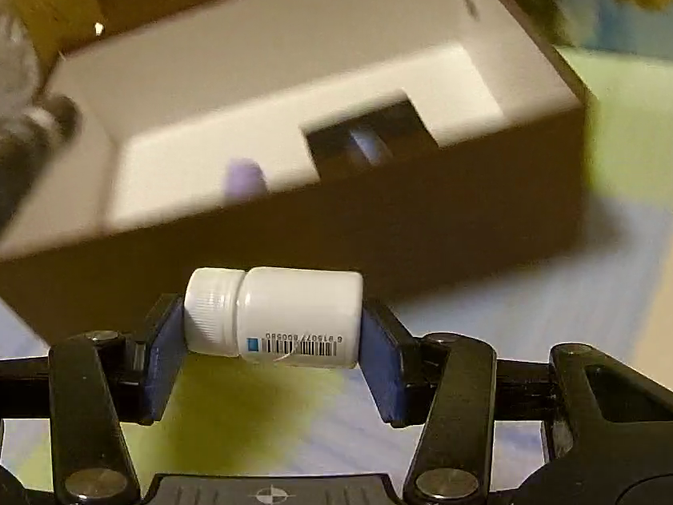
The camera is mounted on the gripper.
- the white bottle at (287, 315) span across: 0.022m
- closer to camera (the brown box at (202, 88) vs the white bottle at (287, 315)): The white bottle
- length (the white bottle at (287, 315)): 0.040m
- the white bottle at (287, 315) to the brown box at (202, 88) dist: 0.409m
